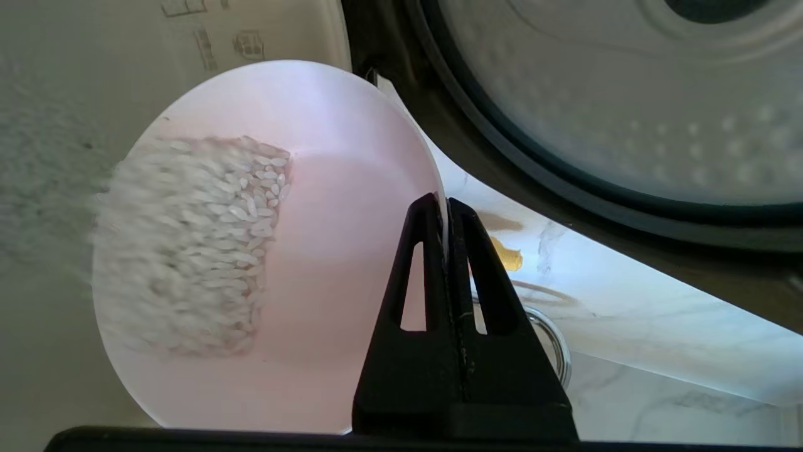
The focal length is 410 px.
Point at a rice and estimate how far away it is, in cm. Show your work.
Position in the image: (188, 217)
Opposite edges: (159, 349), (206, 138)
Apparent size = √((206 - 159)² + (349 - 138)²) = 216 px
Real size ≈ 8.5 cm
Depth = focal length · real size / apparent size = 410 · 8.5 / 216 = 16.1 cm
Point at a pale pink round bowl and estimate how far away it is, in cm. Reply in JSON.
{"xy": [297, 104], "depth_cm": 16.0}
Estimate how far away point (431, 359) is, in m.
0.078
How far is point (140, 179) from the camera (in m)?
0.159
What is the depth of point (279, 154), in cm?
17.5
